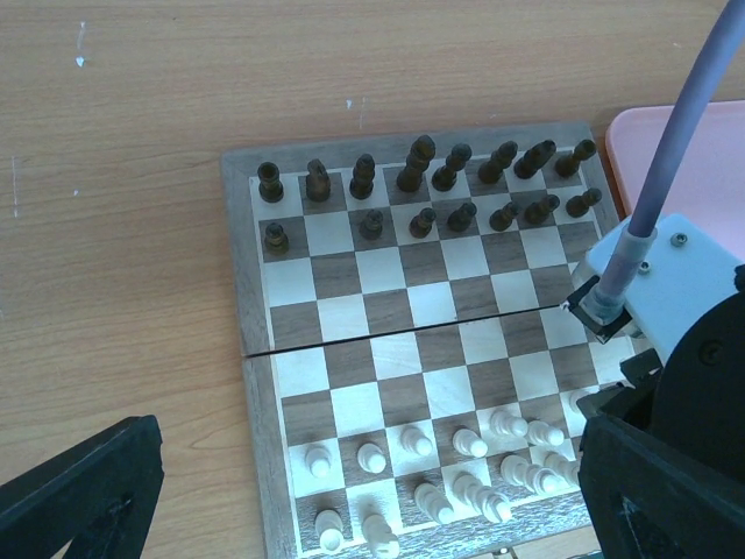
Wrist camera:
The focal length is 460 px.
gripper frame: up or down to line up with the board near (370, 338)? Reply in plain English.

The gripper should go down.

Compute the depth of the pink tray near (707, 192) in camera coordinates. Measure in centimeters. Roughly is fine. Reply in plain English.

The camera is 39 centimeters from the pink tray.

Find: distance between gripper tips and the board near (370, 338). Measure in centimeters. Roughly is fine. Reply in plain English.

The board near (370, 338) is 20 centimeters away.

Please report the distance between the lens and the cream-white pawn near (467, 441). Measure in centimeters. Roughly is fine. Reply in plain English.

Roughly 28 centimeters.

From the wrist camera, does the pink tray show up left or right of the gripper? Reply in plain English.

Pretty sure it's right.

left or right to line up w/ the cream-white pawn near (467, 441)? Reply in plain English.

Going by the photo, right.

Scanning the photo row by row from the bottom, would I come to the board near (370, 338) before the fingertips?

No.

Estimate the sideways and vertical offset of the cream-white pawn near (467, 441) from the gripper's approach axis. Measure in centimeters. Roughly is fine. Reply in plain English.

Shift 6 centimeters right and 14 centimeters down.

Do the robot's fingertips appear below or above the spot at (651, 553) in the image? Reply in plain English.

In the image, the robot's fingertips are above the spot at (651, 553).

